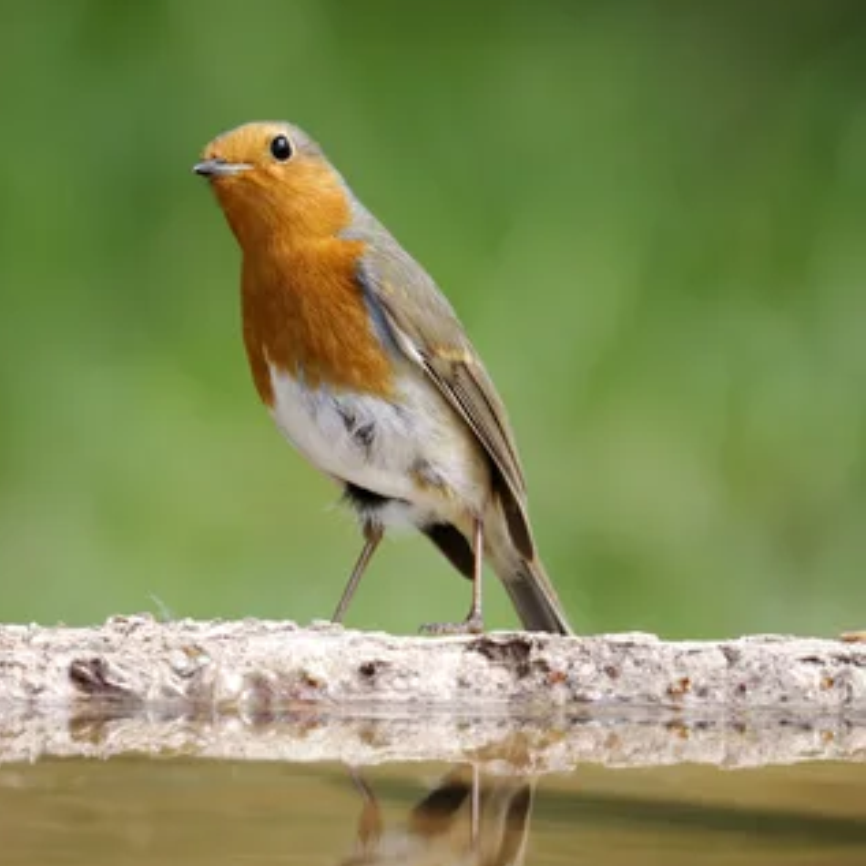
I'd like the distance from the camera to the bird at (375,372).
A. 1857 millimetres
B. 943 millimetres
B
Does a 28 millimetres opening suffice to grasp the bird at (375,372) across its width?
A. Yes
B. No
B
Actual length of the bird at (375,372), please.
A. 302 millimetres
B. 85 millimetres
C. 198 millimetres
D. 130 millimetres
D
